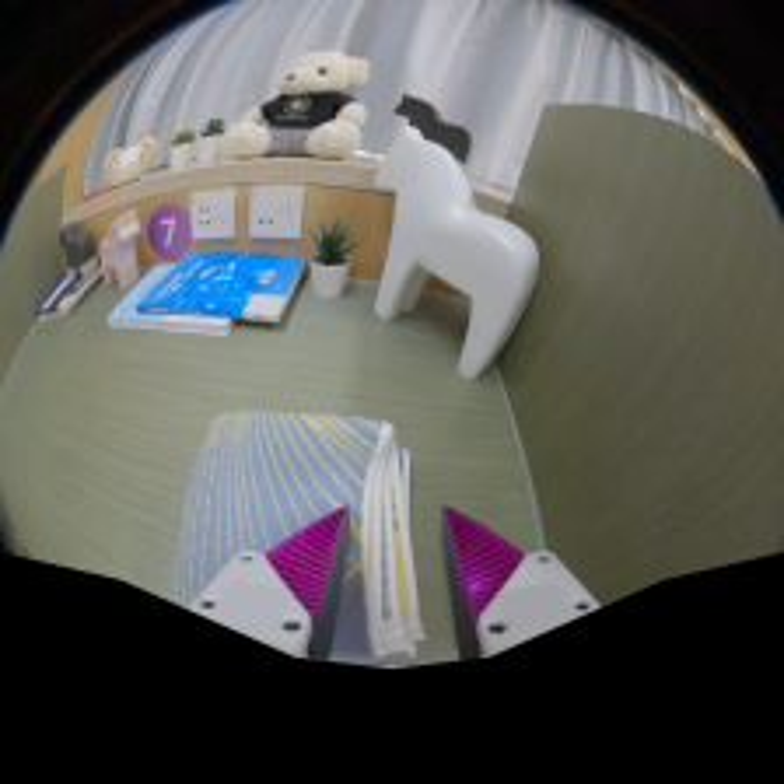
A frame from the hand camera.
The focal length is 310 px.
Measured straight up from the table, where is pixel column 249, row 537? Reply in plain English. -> Its height is 1.6 cm.
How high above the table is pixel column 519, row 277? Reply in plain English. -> Its height is 14.9 cm.
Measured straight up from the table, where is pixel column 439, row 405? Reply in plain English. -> It's 0.0 cm up.
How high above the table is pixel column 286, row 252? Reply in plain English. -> It's 3.7 cm up.
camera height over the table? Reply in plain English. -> The camera is at 25.0 cm.
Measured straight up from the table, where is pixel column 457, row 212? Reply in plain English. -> It's 18.1 cm up.
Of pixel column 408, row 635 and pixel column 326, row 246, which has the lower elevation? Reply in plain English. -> Pixel column 408, row 635 is lower.
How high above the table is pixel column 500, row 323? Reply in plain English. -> It's 9.1 cm up.
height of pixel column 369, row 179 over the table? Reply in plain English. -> Its height is 17.6 cm.
